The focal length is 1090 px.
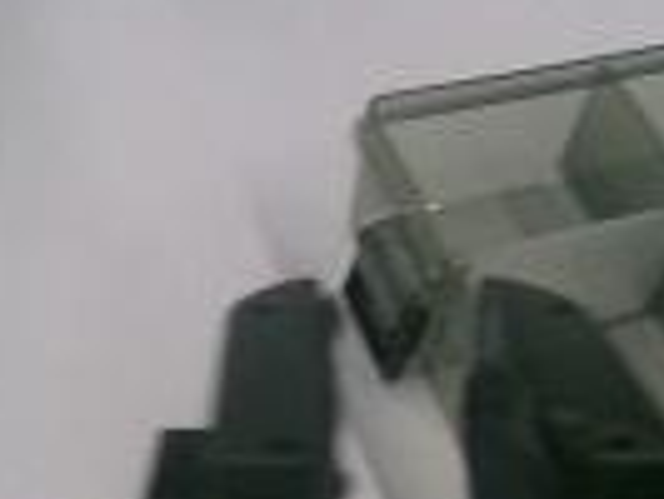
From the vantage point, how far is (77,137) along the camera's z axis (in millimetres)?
286

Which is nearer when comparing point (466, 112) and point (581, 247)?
point (581, 247)

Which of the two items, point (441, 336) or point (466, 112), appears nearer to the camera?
point (441, 336)

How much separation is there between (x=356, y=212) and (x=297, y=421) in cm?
19.7

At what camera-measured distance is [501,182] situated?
287mm

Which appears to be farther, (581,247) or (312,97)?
(312,97)

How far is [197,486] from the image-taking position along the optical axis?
0.262 ft

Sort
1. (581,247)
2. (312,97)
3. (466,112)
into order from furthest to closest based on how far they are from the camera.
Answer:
(312,97), (466,112), (581,247)

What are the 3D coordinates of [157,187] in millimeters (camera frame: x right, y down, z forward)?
(-45, -16, 279)

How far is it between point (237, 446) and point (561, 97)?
0.205 metres

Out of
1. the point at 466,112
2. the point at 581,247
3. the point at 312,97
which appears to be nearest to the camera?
the point at 581,247

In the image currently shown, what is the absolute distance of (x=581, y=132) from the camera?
27.9cm

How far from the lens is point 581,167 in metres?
0.283

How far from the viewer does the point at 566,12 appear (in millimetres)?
349

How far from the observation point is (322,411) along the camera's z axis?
3.37 inches

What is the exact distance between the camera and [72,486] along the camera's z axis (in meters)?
0.224

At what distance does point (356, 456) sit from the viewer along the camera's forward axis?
0.777ft

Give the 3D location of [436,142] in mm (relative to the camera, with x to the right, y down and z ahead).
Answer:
(25, -26, 264)

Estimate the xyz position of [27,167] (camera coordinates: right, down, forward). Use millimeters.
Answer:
(-78, -21, 277)

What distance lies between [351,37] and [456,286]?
126 millimetres

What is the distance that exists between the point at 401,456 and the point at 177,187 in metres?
0.093

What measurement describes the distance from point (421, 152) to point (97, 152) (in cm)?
8.5

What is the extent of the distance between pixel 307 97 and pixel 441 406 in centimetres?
10.4
